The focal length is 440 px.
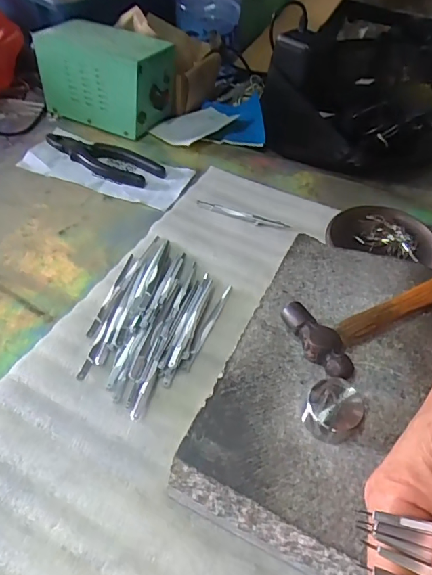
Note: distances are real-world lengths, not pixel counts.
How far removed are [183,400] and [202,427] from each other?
0.07 metres

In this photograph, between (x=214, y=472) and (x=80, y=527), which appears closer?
(x=214, y=472)

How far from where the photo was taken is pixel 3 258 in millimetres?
443

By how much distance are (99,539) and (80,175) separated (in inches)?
16.19

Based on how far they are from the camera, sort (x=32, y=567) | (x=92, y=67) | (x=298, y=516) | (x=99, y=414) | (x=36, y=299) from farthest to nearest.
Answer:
(x=92, y=67) → (x=36, y=299) → (x=99, y=414) → (x=32, y=567) → (x=298, y=516)

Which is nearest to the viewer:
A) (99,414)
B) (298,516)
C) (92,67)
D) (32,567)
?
(298,516)

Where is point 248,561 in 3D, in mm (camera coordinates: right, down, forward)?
(20, 172, 276)

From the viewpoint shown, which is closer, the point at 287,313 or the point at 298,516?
the point at 298,516

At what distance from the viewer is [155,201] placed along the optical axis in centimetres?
51.3

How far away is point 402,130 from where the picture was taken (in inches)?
21.75

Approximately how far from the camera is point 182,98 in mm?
629

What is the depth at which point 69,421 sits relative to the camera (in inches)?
12.93

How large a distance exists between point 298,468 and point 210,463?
52mm

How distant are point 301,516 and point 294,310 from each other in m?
0.13

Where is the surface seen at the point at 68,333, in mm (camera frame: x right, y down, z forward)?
(-128, 40, 379)

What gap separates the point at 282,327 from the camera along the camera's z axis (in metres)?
0.33

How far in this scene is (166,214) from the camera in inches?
19.53

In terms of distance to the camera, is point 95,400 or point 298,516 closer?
point 298,516

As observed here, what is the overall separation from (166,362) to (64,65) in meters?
0.45

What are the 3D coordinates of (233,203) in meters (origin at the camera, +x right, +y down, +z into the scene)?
(0.020, -0.098, 0.513)

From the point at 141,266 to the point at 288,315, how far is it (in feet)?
0.57

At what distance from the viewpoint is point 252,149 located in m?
0.60

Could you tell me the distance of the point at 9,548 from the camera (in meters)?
0.28
